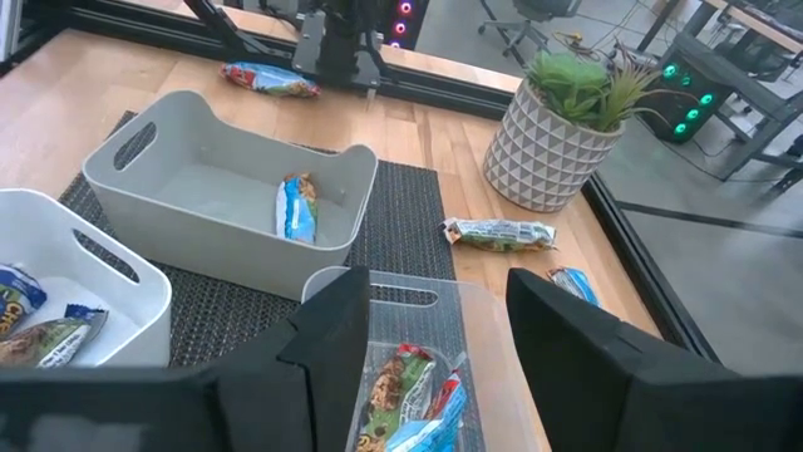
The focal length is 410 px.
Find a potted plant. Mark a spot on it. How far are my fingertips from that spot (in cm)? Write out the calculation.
Where the fingertips would meet: at (440, 293), depth ≈ 10.9 cm
Potted plant: at (572, 106), depth ≈ 44.1 cm
Ahead = object depth - fingertip depth = 44.1 - 10.9 = 33.2 cm
Right of the fingertips ≈ 17.7 cm
Down from the fingertips ≈ -14.8 cm
Distance = √(ahead² + right² + down²) = √(33.2² + 17.7² + (-14.8)²) = 40.4 cm
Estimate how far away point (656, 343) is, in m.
0.066
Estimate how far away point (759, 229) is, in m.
2.564
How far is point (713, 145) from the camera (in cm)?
316.5
